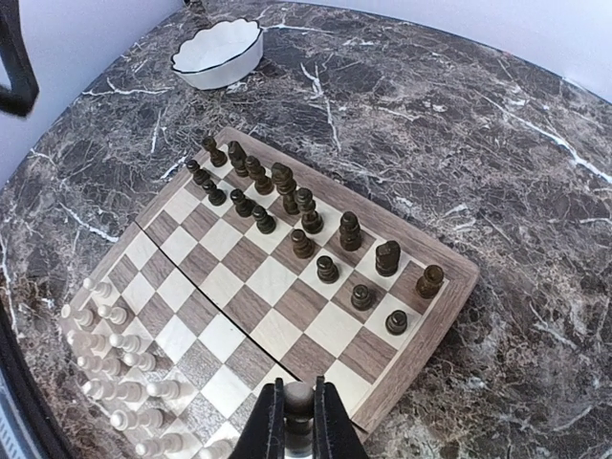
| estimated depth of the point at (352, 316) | 8.8 in. |
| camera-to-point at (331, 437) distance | 2.5 in. |
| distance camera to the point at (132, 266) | 11.2 in. |
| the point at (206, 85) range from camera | 16.0 in. |
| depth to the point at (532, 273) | 8.9 in. |
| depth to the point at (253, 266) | 10.2 in. |
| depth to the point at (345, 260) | 9.6 in. |
